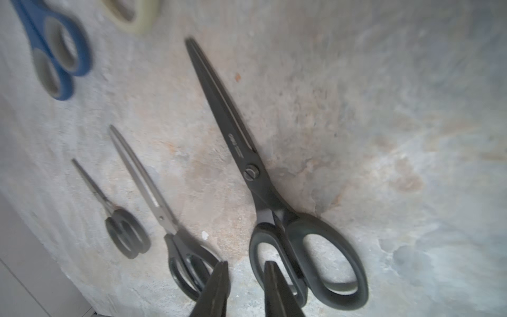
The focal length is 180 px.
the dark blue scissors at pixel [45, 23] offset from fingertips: left 15 centimeters; up 12 centimeters; forward 9 centimeters
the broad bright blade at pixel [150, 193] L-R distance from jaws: left 9 centimeters
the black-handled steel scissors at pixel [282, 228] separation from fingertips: 4 centimeters
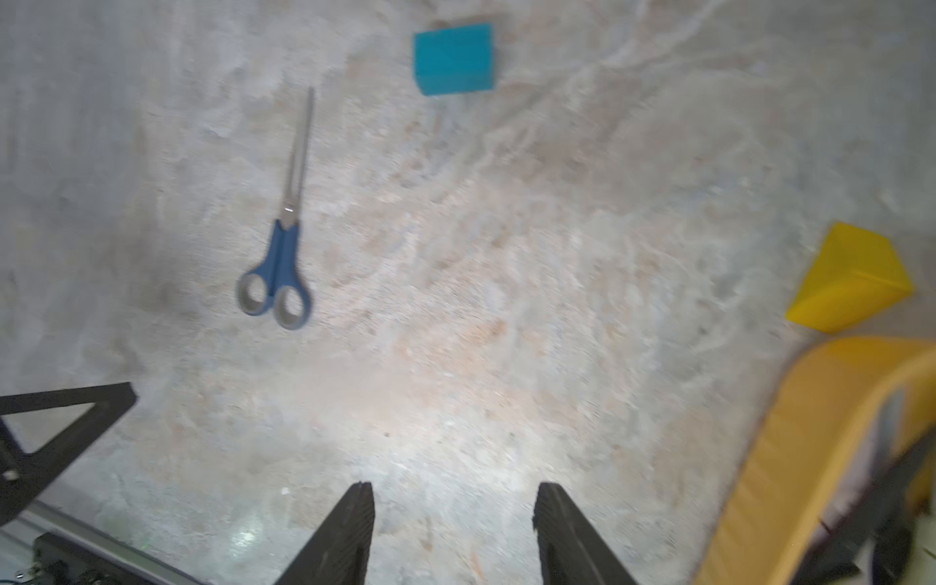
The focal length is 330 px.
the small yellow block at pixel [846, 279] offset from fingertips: right 21 centimeters; up 2 centimeters; forward 11 centimeters
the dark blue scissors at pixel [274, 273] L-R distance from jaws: left 16 centimeters
